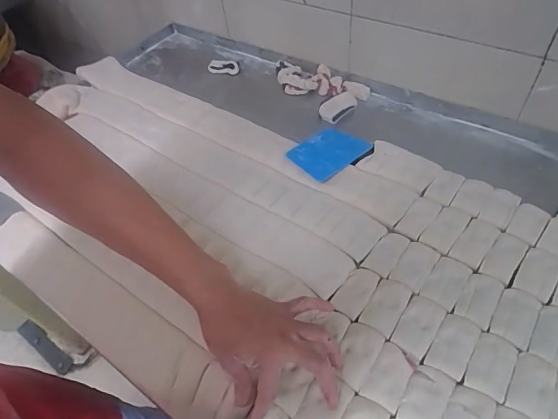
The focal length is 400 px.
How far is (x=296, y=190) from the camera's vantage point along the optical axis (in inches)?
23.33

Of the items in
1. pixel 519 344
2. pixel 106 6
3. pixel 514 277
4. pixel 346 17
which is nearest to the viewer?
pixel 519 344

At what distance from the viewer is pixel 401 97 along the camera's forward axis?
70.8 cm

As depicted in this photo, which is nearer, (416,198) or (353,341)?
(353,341)

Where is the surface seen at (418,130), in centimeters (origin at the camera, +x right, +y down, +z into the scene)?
(23.7, -13.4, 68.0)

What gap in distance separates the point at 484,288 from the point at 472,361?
9.1cm

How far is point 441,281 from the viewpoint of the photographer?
47.5cm

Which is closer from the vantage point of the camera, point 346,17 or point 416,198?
point 416,198

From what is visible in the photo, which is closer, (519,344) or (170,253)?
(170,253)

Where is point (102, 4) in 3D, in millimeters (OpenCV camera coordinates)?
(-476, -554, 1075)

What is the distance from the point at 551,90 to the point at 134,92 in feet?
2.359

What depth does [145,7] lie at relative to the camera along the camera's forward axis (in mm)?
981

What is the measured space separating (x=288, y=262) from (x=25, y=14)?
133.5 centimetres

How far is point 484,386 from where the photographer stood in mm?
400

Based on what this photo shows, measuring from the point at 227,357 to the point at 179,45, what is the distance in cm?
78.3

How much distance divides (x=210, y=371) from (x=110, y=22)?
1050 millimetres

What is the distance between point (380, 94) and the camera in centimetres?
72.7

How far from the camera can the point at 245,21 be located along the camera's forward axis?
82.0 centimetres

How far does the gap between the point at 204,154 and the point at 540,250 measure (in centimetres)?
49.7

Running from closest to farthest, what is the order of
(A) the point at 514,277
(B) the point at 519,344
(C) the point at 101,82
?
(B) the point at 519,344, (A) the point at 514,277, (C) the point at 101,82

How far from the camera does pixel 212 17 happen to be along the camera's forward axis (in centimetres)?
87.0

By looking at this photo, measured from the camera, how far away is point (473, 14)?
81.0 centimetres

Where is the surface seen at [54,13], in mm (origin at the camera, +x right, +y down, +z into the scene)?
(-707, -616, 1253)
